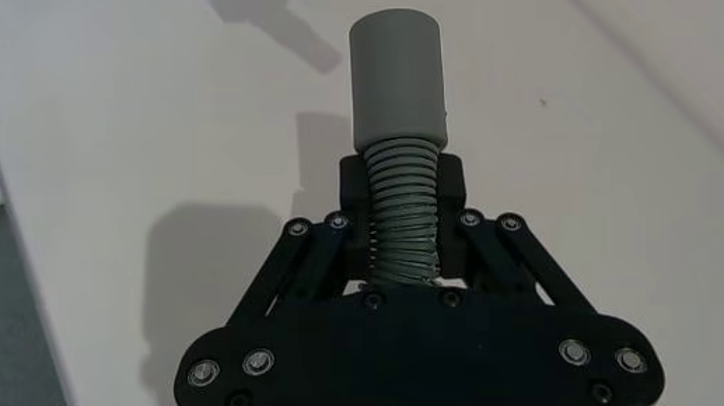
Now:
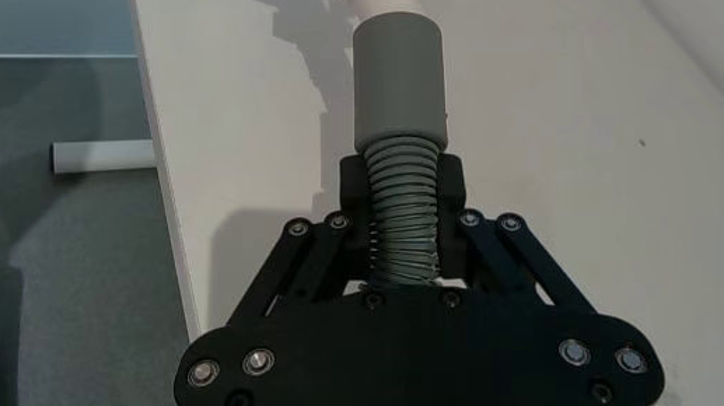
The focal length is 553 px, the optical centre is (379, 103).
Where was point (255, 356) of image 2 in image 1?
on the gripper
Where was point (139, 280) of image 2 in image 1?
hidden
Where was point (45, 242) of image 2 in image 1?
out of view
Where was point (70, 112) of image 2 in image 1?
out of view
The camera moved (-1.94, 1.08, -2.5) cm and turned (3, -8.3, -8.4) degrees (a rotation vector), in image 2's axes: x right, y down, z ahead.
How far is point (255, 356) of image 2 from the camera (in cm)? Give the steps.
Same point in image 1: it moves with the camera, so can't triangulate
Estimated depth ~ 10.7 cm
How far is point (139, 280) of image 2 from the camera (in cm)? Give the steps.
Same point in image 1: hidden, so can't triangulate
Estimated depth ~ 90.4 cm
